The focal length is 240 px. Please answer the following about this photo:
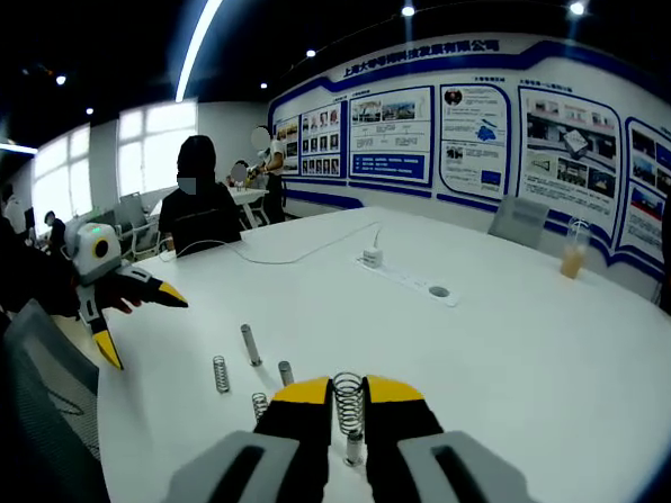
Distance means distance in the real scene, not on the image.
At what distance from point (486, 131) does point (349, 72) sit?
6.473 ft

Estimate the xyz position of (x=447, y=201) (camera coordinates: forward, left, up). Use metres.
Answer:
(2.074, -1.073, 0.493)

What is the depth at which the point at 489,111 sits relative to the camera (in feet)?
4.780

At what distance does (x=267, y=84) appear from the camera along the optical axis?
11.679 feet

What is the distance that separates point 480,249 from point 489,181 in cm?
147.5

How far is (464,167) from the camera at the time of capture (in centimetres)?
182.7

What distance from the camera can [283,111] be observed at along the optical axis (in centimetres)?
387.8

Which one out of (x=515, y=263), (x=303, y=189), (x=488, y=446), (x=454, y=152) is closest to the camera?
(x=488, y=446)

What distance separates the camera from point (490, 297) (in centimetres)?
39.0

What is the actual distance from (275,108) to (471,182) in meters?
4.030

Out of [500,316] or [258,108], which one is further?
[258,108]

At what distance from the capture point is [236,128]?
4096mm

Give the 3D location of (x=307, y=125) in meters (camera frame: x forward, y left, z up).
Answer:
(3.405, 0.462, 2.027)

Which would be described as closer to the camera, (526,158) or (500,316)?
(500,316)

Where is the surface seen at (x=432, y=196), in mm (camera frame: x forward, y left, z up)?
(2181, -964, 563)

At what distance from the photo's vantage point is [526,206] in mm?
1187

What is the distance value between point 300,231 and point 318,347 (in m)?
0.560

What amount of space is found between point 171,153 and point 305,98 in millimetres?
2616

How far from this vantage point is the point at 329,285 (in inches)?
17.97

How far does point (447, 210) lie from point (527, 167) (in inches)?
36.35

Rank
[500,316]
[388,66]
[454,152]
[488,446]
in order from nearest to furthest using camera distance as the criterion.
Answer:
1. [488,446]
2. [500,316]
3. [454,152]
4. [388,66]

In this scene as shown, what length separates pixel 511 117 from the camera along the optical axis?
131.5cm

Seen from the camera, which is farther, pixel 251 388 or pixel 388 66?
pixel 388 66
